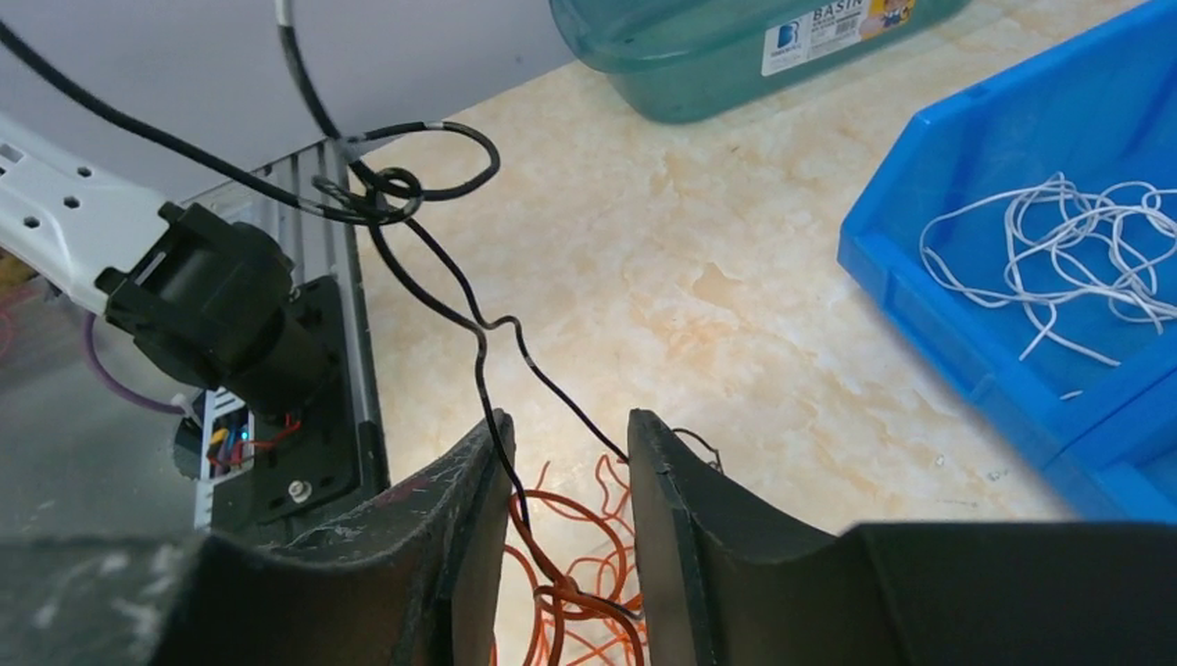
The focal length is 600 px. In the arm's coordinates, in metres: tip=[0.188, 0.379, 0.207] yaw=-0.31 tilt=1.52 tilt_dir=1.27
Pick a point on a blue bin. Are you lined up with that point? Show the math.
Blue bin: pixel (1072, 114)
Where the gripper would land if lowered vertically: (664, 604)
Gap right in the picture ≈ 0.248 m
Gap up in the picture ≈ 0.214 m
Picture right, in the arm's axes = (cos(yaw), sin(yaw)) = (cos(-0.31), sin(-0.31)) = (0.952, -0.305)
Picture up, in the arm's axes = (-sin(yaw), cos(yaw)) = (0.305, 0.952)
Move = gap right × picture right + gap up × picture up = 0.248 × (0.952, -0.305) + 0.214 × (0.305, 0.952) = (0.301, 0.128) m
Target = tip + move = (0.188, 0.379) + (0.301, 0.128) = (0.489, 0.507) m
Length of the move = √(0.301² + 0.128²) = 0.327 m
Lined up (within 0.02 m)? 0.327 ≥ 0.02, so no
